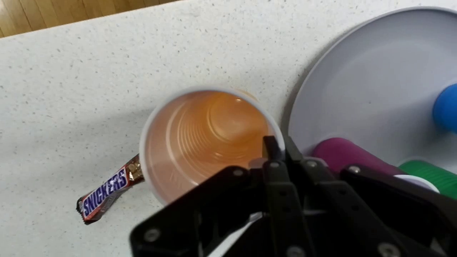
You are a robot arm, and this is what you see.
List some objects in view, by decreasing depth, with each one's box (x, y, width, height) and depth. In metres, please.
1. Snickers candy bar: [76, 155, 68, 69]; 0.313 m
2. gray round plate: [288, 7, 169, 165]; 0.306 m
3. purple cup: [312, 137, 94, 39]; 0.287 m
4. green cup: [399, 160, 58, 40]; 0.281 m

